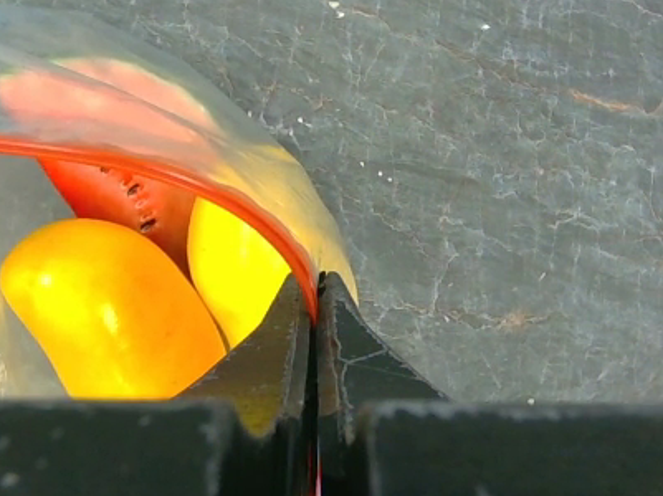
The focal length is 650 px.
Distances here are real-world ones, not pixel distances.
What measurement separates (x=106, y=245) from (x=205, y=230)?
0.139ft

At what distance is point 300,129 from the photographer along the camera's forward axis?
0.39 meters

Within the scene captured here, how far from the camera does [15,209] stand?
1.103ft

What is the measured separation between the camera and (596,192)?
1.515 feet

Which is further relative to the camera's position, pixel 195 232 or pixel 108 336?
pixel 195 232

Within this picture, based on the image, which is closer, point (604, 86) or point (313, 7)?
point (313, 7)

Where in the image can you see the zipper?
[42, 149]

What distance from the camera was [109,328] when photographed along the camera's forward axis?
0.825ft

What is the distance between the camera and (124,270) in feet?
0.85

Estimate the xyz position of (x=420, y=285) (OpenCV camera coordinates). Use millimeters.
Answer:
(57, 23, 413)

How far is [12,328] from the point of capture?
33.3cm

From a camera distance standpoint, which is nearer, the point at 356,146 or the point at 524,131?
the point at 356,146

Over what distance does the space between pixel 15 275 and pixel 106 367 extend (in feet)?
0.17

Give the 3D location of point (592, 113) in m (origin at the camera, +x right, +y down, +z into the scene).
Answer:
(0.189, -0.098, 0.463)

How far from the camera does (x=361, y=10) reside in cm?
40.5

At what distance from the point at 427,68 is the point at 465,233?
0.366 ft

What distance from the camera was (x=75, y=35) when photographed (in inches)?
13.53

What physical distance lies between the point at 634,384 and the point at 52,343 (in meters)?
0.39
